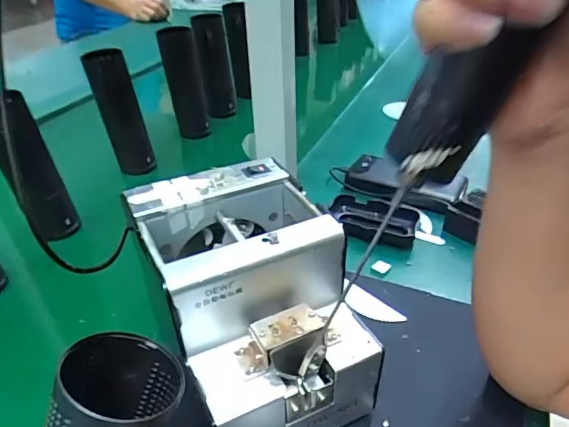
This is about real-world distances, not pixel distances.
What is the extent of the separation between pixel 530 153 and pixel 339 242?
5.50 inches

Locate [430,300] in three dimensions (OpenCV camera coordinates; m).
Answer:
(0.151, 0.090, 0.466)

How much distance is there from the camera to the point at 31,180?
0.565 meters

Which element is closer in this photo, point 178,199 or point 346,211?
point 178,199

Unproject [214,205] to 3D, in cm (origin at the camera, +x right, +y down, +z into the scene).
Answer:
(-5.2, -0.4, 36.3)

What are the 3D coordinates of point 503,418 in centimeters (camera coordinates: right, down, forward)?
(17.6, 16.4, 34.9)

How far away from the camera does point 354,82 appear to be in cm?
195.6

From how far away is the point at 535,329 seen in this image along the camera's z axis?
0.936 ft

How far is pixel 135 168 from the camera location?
0.740m

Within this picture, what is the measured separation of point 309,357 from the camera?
0.979 feet

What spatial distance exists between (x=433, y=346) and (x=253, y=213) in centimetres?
20.6

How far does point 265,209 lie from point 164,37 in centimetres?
50.8

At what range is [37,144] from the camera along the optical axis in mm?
573

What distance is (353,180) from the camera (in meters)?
0.645

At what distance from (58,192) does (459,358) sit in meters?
0.492

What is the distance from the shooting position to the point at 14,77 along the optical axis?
115.4cm

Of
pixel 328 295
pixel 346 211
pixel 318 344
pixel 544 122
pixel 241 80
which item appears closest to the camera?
pixel 544 122

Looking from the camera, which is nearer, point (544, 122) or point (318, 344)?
point (544, 122)

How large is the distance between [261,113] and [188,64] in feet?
0.936

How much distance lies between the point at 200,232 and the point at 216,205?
2.7 cm

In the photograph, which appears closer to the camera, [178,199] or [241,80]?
[178,199]

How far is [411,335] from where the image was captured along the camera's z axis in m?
0.427

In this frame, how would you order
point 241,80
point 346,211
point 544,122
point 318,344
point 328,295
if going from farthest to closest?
point 241,80, point 346,211, point 328,295, point 318,344, point 544,122
